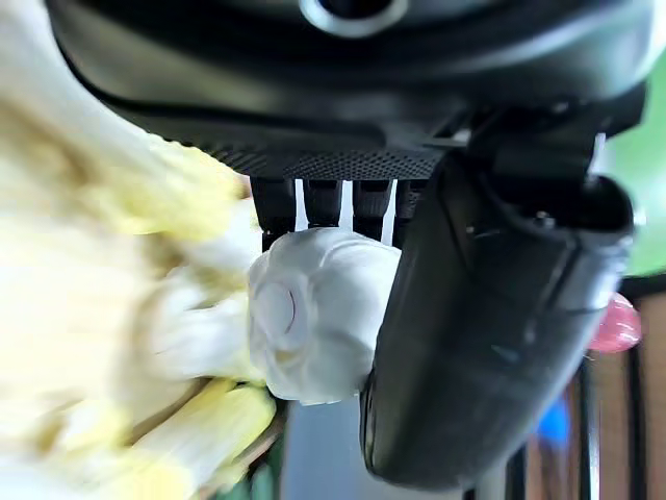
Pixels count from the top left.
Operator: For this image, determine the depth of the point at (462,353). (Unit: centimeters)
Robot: 5.5
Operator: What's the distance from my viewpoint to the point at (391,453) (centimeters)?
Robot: 7.4
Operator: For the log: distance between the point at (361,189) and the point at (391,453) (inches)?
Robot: 4.0
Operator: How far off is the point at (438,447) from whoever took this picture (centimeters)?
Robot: 6.8
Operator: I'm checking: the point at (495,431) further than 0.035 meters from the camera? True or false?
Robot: True.
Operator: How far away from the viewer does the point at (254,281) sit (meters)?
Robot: 0.117
